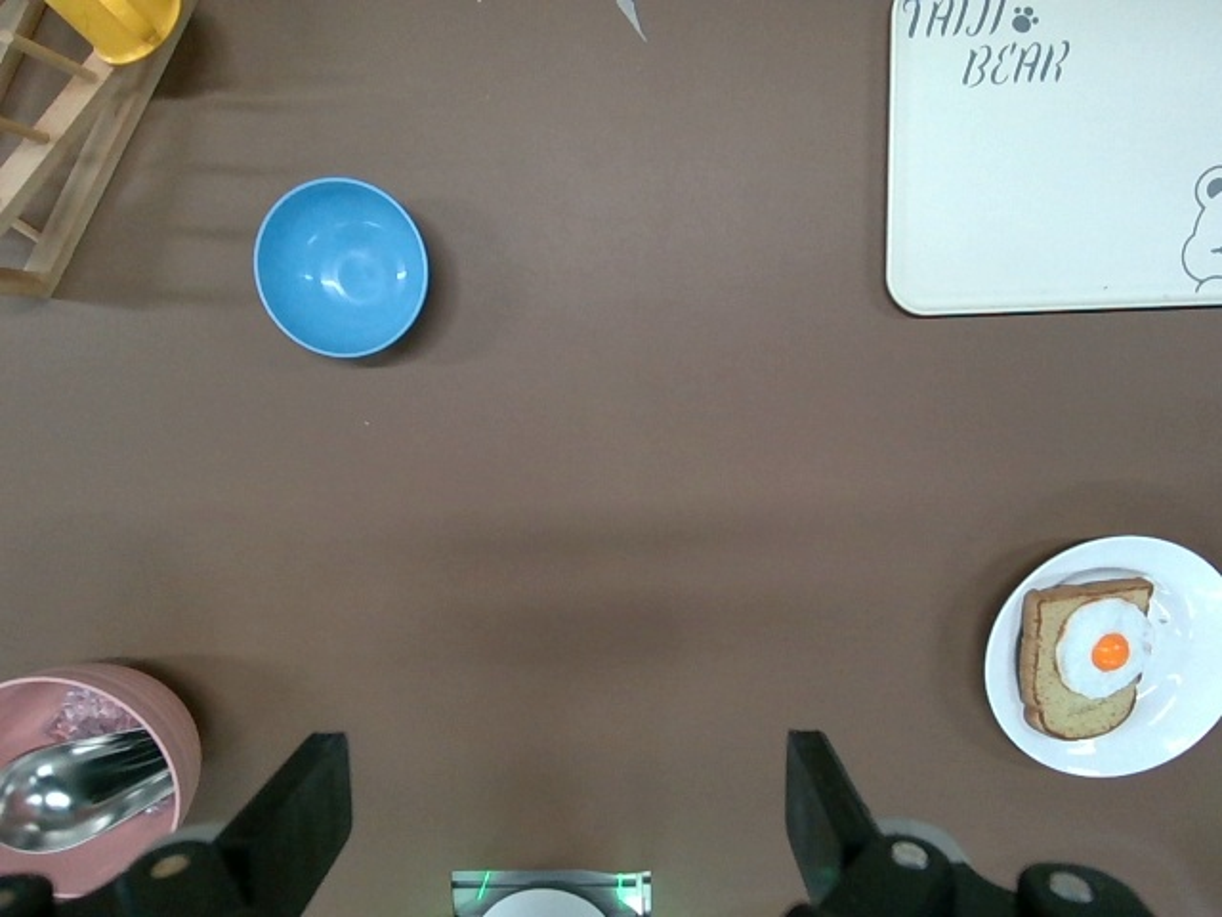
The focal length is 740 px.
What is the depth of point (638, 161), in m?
0.59
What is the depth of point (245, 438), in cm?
63.6
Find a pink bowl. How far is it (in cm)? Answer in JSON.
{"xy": [31, 698], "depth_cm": 63.5}
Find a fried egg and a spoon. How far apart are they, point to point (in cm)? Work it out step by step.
Fried egg: at (1104, 640), depth ~ 62.0 cm
Spoon: at (65, 791), depth ~ 61.6 cm
Gap in the image plane ~ 88.4 cm
Depth gap = 62.0 - 61.6 = 0.4 cm
Distance = sqrt(gap in the image plane**2 + depth gap**2) = sqrt(88.4**2 + 0.4**2) = 88.4 cm
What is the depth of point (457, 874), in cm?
70.7
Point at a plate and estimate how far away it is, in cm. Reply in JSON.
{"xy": [1177, 707], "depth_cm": 65.0}
